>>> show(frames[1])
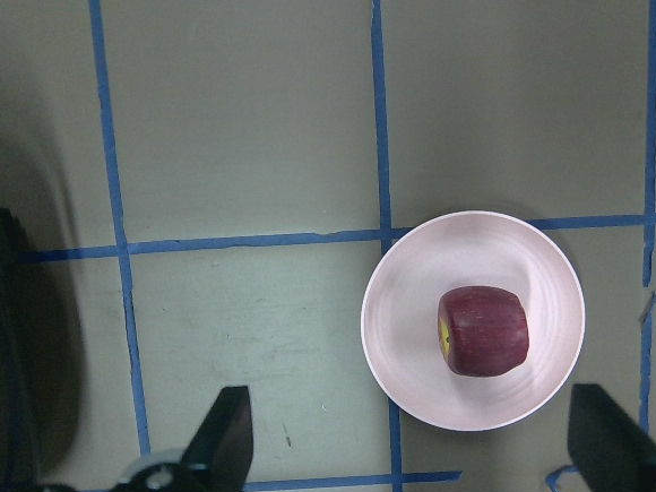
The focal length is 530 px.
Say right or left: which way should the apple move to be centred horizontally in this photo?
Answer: Left.
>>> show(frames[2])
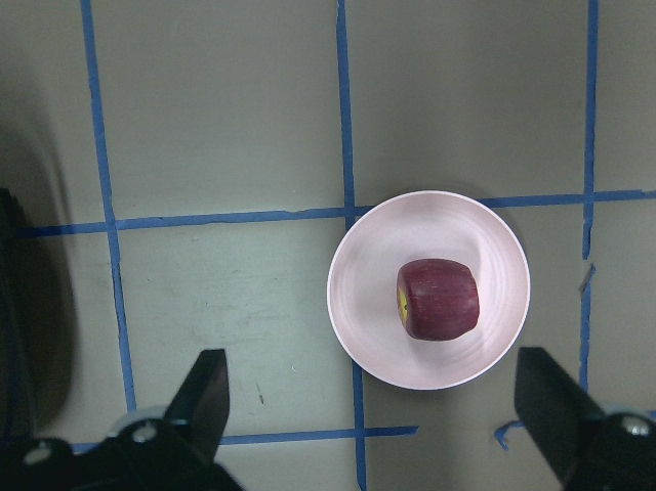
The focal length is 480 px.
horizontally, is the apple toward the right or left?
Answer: Right.
